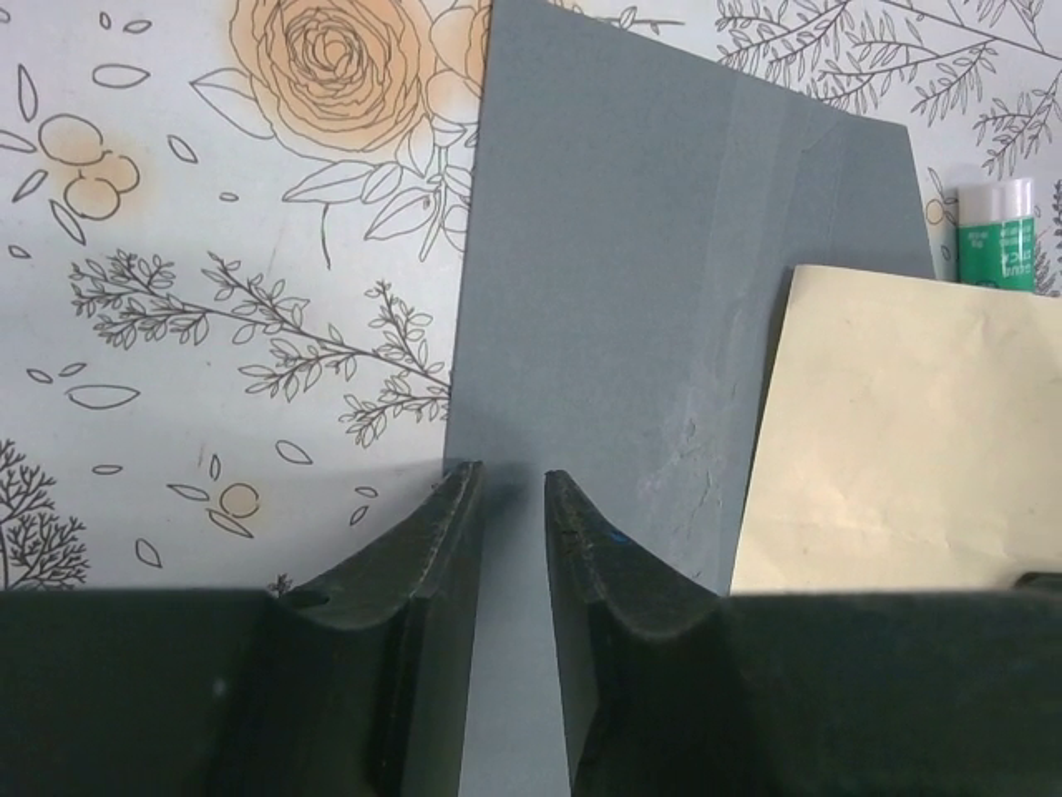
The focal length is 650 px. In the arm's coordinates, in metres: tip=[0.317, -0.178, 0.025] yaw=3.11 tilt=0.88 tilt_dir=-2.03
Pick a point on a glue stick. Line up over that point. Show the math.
Glue stick: pixel (998, 224)
Going straight down, the gripper lands at: (499, 477)
Error right in the picture ≈ 0.156 m
Error up in the picture ≈ 0.069 m
Picture right, in the arm's axes = (cos(yaw), sin(yaw)) = (cos(3.11), sin(3.11)) = (-1.000, 0.032)
Picture up, in the arm's axes = (-sin(yaw), cos(yaw)) = (-0.032, -1.000)
Move = error right × picture right + error up × picture up = 0.156 × (-1.000, 0.032) + 0.069 × (-0.032, -1.000) = (-0.158, -0.064) m
New position = tip + move = (0.317, -0.178) + (-0.158, -0.064) = (0.159, -0.242) m
Distance to move = √((-0.158)² + (-0.064)²) = 0.170 m
Lined up before moving (within 0.02 m)? 0.170 ≥ 0.02, so no
